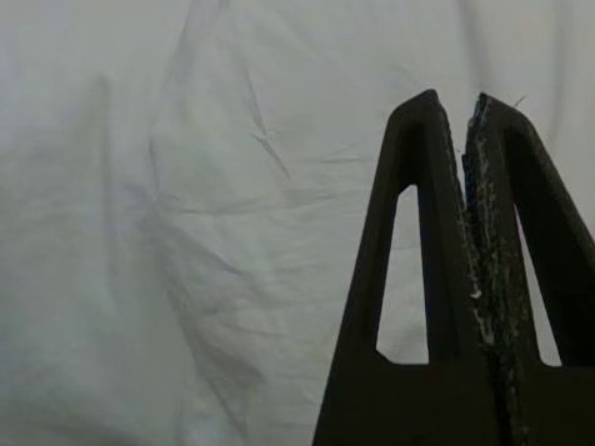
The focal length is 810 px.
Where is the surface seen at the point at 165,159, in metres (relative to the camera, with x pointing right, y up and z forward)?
(-0.062, 0.031, 0.398)

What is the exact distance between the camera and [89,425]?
1.571ft

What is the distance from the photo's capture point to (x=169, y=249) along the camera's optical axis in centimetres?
40.3

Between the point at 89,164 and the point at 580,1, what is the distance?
0.877 feet

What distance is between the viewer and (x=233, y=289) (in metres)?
0.384

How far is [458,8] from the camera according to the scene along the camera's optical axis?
1.194ft

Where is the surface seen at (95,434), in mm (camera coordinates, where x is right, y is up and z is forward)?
(-110, -116, 479)

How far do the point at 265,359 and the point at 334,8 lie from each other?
0.550 ft

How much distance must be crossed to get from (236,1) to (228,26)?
0.015 m

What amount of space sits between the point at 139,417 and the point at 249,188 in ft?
0.526

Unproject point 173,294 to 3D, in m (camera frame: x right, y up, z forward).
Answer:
(-0.060, -0.034, 0.417)

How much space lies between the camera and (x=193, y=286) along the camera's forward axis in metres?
0.398

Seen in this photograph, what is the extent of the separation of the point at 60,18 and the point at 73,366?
0.654 ft

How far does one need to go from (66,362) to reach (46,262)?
0.186 ft

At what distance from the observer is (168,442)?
464 millimetres

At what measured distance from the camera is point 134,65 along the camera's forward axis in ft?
1.482

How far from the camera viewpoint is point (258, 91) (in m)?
0.386

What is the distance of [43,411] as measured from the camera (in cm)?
48.7
